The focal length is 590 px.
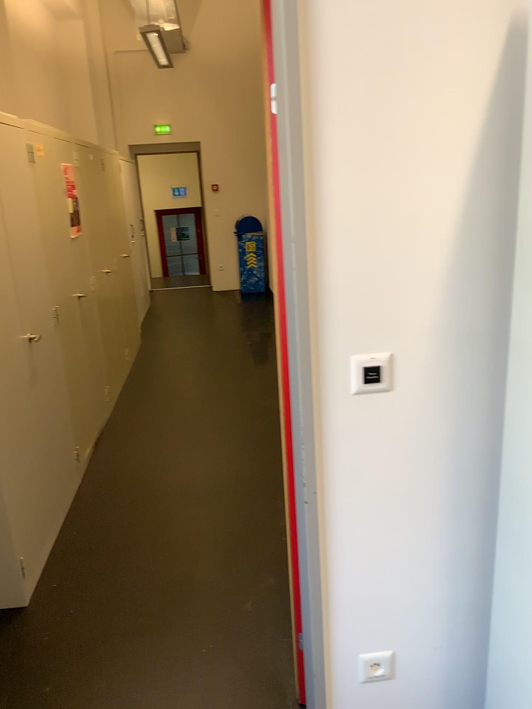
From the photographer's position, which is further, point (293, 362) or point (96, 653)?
point (96, 653)

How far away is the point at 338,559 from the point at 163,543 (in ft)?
4.75

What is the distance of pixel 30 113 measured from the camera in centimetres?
436

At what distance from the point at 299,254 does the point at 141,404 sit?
3.39 meters

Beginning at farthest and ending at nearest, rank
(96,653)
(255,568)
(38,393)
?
(38,393) > (255,568) > (96,653)

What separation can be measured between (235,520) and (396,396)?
172 cm

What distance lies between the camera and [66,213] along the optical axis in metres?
3.40

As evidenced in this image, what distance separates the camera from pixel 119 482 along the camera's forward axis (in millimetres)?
3256

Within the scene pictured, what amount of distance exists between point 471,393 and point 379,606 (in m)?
0.59

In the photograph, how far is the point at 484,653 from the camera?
1530mm

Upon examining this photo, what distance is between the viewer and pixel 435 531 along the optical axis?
4.72ft

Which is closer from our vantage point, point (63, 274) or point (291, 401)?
point (291, 401)

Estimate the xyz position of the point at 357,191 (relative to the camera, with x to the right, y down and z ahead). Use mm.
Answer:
(188, -316, 1199)

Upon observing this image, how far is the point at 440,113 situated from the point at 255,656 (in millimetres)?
1787

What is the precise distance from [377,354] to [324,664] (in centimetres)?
82

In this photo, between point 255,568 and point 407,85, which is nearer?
point 407,85

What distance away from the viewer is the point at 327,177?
1187 mm

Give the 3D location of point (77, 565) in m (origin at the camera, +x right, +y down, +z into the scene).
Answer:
(-0.81, 0.94, 2.55)

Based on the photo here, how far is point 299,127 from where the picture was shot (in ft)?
3.75

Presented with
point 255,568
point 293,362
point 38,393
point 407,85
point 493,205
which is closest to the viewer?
point 407,85

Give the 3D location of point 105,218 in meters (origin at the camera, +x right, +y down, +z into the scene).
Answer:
(-1.28, -1.03, 4.75)

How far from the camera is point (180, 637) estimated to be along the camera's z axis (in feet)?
6.95

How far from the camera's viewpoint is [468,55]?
3.76 feet
